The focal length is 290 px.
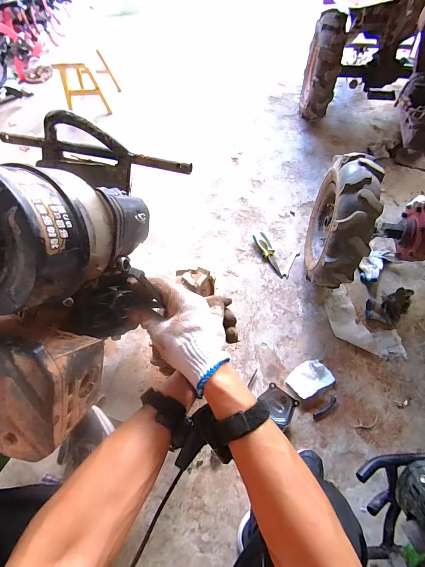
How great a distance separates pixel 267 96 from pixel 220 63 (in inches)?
22.19

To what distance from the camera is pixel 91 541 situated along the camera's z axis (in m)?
0.289

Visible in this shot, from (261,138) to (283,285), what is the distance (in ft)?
2.878

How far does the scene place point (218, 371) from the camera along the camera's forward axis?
1.158 feet

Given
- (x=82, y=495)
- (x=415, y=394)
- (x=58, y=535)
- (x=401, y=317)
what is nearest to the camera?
(x=58, y=535)

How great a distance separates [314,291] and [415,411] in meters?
0.535

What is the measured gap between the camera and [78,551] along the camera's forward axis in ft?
0.919

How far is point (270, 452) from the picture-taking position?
1.027ft

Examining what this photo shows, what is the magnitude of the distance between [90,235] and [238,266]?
3.089 feet

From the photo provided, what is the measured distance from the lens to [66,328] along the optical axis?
1.346 feet

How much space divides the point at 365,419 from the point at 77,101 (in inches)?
80.40

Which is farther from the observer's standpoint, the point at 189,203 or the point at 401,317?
the point at 189,203

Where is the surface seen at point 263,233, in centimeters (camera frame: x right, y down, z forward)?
(22.7, -22.1, 126.1)

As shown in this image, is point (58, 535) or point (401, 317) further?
point (401, 317)

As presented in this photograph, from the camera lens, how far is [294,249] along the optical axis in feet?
4.085

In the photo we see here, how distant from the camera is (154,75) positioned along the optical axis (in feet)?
6.291

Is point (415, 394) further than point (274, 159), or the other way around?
point (274, 159)

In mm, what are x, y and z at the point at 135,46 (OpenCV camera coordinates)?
(-583, -1796, 2168)

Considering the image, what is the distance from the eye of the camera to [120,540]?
1.019 feet

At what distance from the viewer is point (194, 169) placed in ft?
4.654

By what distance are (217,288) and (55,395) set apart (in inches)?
34.64

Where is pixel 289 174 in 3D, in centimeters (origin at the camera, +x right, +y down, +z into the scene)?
(38.6, -54.8, 143.6)

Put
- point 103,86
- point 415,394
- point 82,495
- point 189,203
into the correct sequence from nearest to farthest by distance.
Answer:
point 82,495 → point 415,394 → point 189,203 → point 103,86
